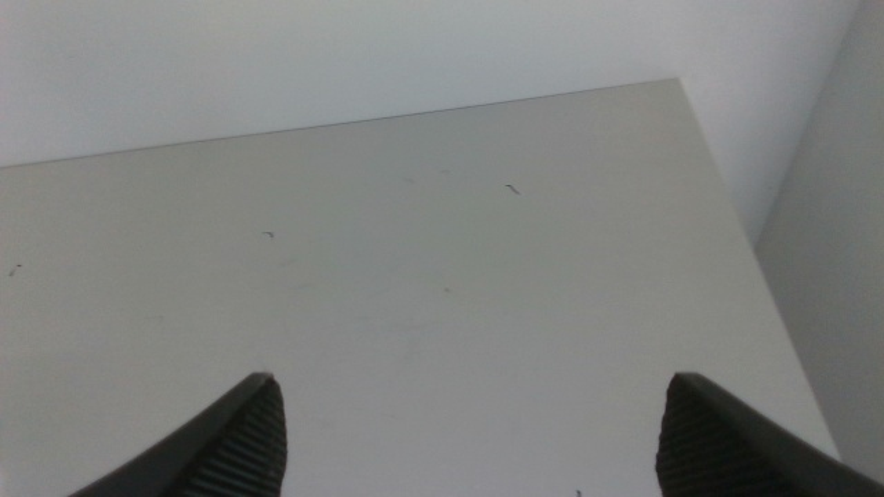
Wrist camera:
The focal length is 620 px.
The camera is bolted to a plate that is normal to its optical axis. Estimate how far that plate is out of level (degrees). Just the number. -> 39
